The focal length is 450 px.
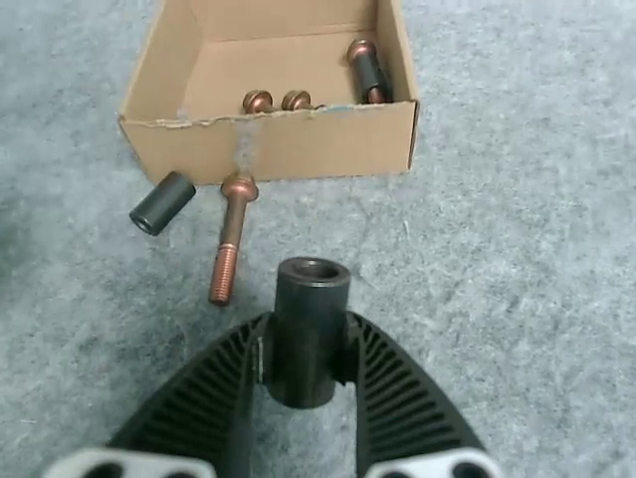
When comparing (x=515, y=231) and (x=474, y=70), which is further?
(x=474, y=70)

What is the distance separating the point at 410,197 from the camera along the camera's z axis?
24.8 centimetres

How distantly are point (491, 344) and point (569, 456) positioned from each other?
0.163ft

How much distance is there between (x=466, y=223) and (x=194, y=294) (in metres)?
0.144

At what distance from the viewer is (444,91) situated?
0.984 ft

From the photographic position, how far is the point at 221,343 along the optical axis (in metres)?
0.106

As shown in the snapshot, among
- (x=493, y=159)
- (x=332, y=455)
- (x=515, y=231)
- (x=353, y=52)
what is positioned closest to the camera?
(x=332, y=455)

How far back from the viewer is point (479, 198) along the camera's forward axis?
0.244 metres

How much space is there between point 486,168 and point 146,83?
19.9 cm

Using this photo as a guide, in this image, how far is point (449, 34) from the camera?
0.339m

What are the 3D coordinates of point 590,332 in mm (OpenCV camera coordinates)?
(120, 41, 195)

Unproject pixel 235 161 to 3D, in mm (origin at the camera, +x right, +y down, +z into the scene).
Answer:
(-45, -42, 248)

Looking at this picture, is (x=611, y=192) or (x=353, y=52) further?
(x=353, y=52)

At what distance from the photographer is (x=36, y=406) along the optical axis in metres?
0.197

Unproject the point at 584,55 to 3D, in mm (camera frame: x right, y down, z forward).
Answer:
(188, -130, 312)

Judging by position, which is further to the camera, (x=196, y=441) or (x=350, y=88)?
(x=350, y=88)

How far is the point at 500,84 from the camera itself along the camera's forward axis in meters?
0.300

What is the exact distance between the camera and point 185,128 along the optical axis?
0.228 metres

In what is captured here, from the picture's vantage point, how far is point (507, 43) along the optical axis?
327mm

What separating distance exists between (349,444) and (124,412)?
0.095 m

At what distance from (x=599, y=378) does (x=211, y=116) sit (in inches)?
10.23

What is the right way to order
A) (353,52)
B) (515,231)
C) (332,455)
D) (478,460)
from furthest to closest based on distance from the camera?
(353,52)
(515,231)
(332,455)
(478,460)

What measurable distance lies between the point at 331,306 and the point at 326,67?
258 millimetres
